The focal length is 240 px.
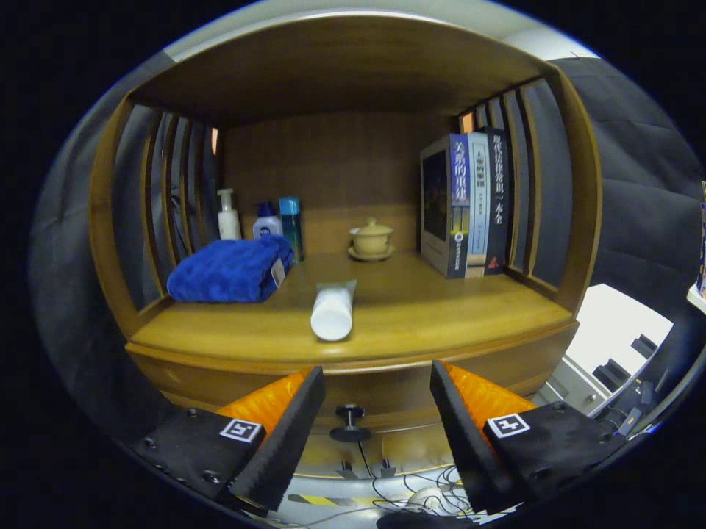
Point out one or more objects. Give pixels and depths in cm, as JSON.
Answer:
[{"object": "white tube", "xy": [332, 310], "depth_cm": 20.9}, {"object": "lidded cup", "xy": [371, 239], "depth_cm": 44.0}, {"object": "folded blue towel", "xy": [231, 270], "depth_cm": 30.4}, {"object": "countertop", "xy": [415, 323], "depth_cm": 23.8}, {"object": "drawer", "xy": [381, 400], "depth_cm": 19.2}, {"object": "upright books", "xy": [466, 205], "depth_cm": 30.8}]

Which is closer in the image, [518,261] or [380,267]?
[518,261]

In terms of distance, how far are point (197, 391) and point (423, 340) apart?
0.27 meters

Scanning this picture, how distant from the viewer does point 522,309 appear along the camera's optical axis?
232mm

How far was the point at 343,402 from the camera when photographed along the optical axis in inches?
7.55

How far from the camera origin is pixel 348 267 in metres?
0.45

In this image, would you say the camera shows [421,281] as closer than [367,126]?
Yes

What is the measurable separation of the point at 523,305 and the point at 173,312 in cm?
48.3

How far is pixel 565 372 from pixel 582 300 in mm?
179

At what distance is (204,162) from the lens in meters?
0.39

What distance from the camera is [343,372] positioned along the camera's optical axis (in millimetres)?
179

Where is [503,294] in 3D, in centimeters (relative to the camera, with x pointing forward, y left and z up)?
(27.6, -20.0, -4.6)

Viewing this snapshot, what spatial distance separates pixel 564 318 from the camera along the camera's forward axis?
0.20m

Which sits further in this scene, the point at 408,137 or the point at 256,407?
the point at 408,137

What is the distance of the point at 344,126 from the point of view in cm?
45.8

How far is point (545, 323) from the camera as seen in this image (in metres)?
0.20

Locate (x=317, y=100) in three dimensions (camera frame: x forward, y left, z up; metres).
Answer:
(0.374, 0.083, 0.382)

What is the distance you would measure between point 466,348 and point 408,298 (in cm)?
11.8
